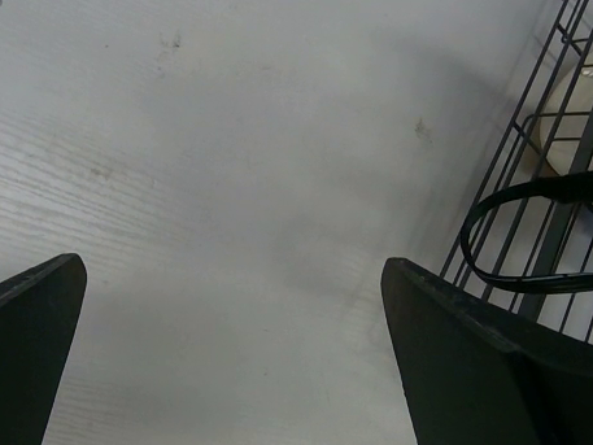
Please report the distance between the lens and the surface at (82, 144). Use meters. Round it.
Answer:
I'd say 0.26 meters.
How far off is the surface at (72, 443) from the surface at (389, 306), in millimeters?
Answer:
Best guess: 198 millimeters.
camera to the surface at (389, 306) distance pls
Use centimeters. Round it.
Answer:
It's 15 centimeters away.
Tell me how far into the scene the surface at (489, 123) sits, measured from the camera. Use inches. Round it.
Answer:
Roughly 17 inches from the viewpoint.
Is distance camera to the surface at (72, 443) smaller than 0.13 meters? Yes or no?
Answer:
no
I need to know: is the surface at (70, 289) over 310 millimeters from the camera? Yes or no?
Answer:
no
